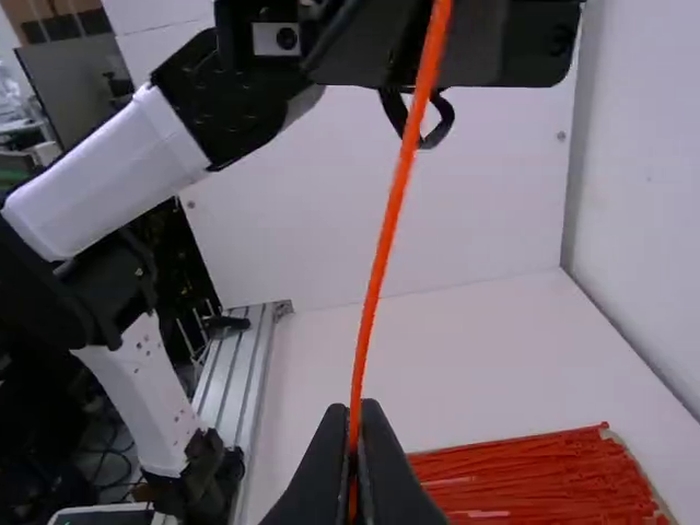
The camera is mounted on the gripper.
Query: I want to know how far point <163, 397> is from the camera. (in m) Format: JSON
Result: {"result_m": 0.43}
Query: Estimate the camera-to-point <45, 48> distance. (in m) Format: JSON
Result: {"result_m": 1.33}
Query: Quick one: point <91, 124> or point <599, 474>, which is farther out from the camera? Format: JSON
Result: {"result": "point <91, 124>"}
